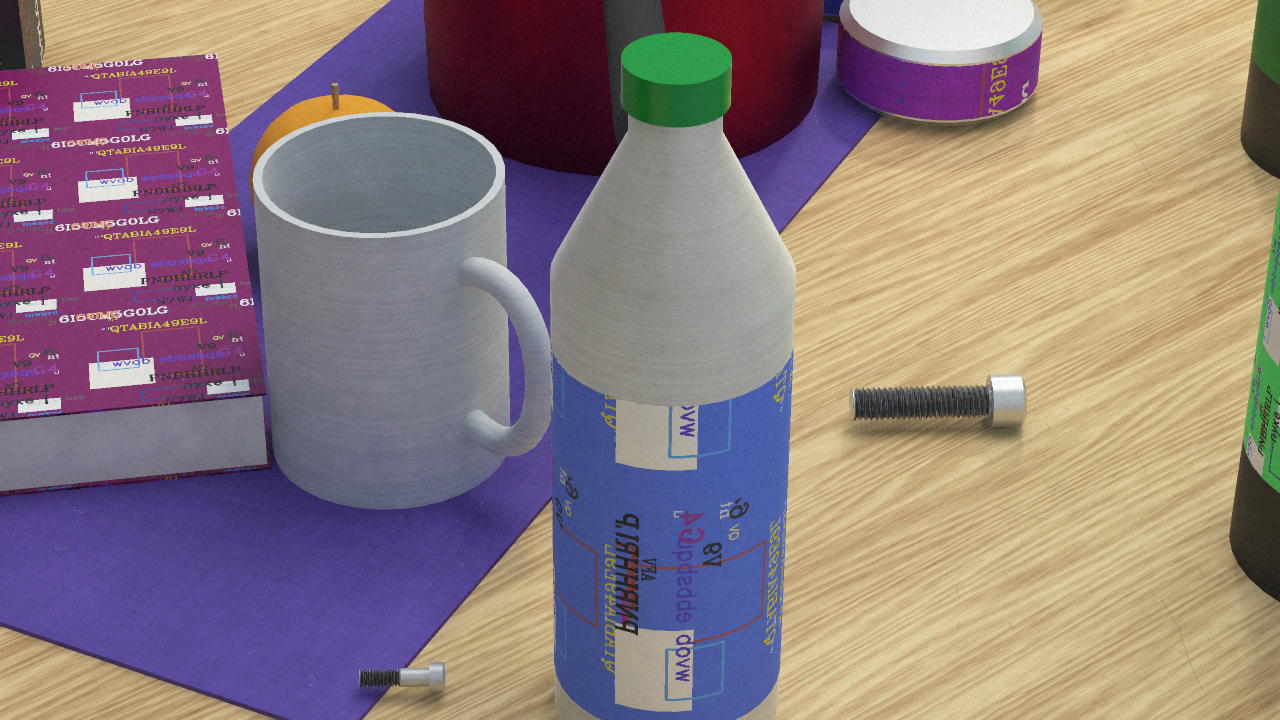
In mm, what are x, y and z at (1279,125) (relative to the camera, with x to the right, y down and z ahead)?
(255, -94, 1181)

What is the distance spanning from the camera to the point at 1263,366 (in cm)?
94.0

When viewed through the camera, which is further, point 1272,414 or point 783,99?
point 783,99

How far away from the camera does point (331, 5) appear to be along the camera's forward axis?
131.4cm

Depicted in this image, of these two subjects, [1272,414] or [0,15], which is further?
[0,15]

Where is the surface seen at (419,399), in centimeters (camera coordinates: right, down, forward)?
(-7.3, 1.3, 97.6)

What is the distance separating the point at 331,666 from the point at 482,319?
0.419 feet

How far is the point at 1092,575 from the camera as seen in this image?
3.195ft

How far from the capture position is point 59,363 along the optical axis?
1.014m

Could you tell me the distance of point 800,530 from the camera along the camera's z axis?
993 millimetres

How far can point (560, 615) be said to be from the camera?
0.887m

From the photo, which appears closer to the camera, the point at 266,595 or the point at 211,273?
the point at 266,595

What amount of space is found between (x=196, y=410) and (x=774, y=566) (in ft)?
0.765

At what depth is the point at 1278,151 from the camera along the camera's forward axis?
3.893ft

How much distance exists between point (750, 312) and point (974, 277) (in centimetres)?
33.1

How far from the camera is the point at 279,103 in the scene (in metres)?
1.235

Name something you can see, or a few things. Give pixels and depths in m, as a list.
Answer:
- bottle [670,413]: 0.819 m
- bolt [946,402]: 1.036 m

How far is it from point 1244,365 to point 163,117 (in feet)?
1.397
